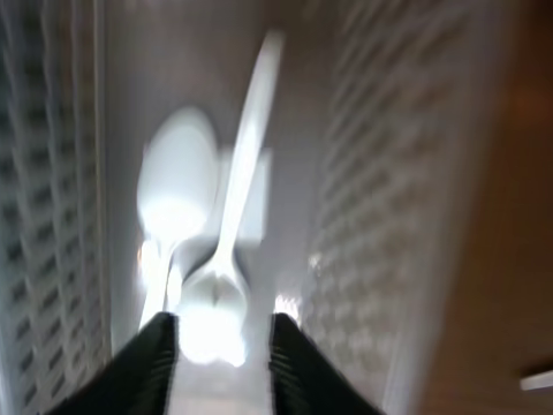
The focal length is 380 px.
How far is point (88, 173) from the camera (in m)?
0.16
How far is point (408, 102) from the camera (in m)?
0.17
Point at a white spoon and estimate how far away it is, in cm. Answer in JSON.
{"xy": [216, 287], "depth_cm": 19.1}
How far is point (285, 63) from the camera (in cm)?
16.6
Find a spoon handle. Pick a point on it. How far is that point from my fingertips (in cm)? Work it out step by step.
Where the fingertips would meet: at (220, 343), depth: about 9.5 cm
Spoon handle: at (259, 98), depth: about 16.9 cm
Ahead = object depth - fingertip depth = 16.9 - 9.5 = 7.4 cm
Right of the fingertips: about 1.8 cm
Down from the fingertips: about -8.3 cm
Distance = sqrt(ahead^2 + right^2 + down^2) = sqrt(7.4^2 + 1.8^2 + (-8.3)^2) = 11.3 cm
